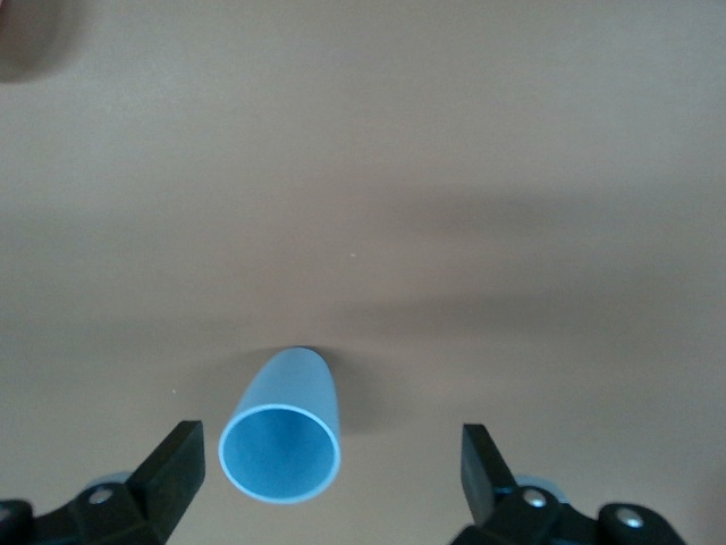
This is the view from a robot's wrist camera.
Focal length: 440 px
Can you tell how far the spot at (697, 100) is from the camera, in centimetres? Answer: 32.5 cm
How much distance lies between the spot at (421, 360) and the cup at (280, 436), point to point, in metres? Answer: 0.133 m
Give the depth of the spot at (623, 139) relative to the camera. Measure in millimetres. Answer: 332 mm
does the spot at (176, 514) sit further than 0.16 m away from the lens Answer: no
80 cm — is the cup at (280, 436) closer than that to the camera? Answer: yes
